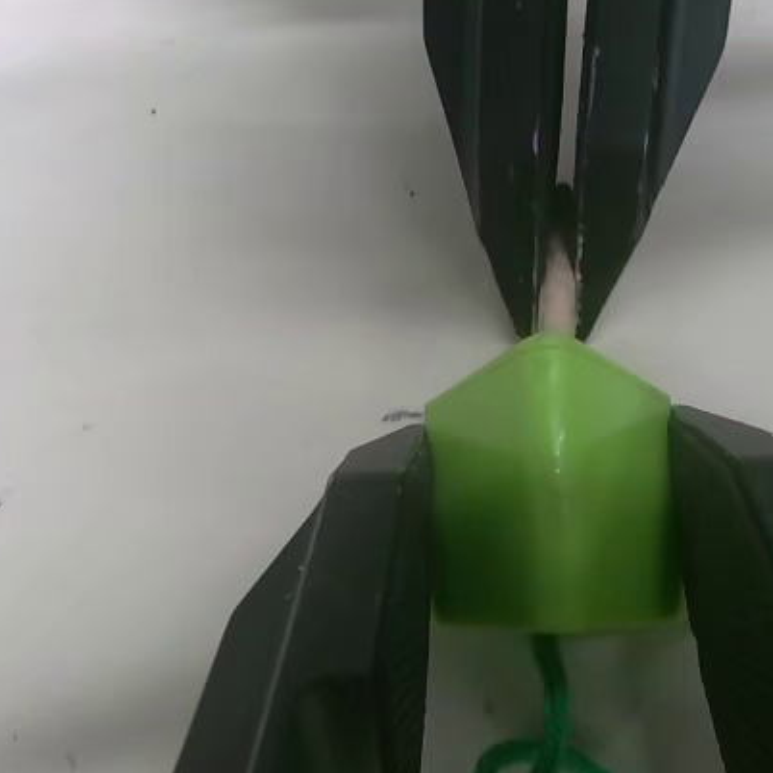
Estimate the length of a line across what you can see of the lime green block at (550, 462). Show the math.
Real size ≈ 3.3 cm
Edges: (545, 335), (558, 631)
Size in the image = √((558 - 545)² + (631 - 335)²) = 296 px
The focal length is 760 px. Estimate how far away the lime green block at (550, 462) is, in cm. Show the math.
Depth = focal length × real size / size in the image = 760 × 3.3 / 296 = 8.5 cm
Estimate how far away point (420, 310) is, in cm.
11.0
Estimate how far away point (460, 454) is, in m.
0.089
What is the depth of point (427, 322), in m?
0.109
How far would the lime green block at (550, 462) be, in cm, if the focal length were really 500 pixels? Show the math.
Depth = focal length × real size / size in the image = 500 × 3.3 / 296 = 5.6 cm
